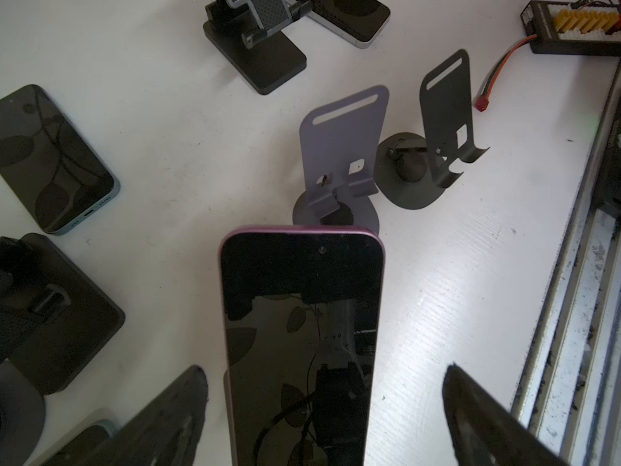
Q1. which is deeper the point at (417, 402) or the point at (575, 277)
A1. the point at (575, 277)

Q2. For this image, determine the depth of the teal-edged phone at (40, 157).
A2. 26.1 centimeters

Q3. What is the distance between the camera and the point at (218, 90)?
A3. 29.4 centimeters

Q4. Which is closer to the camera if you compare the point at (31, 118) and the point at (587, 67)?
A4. the point at (31, 118)

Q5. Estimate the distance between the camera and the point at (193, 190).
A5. 26.2 centimeters

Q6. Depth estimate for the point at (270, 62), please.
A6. 29.8 centimeters

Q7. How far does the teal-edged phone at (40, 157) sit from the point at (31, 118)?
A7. 4.5 centimeters

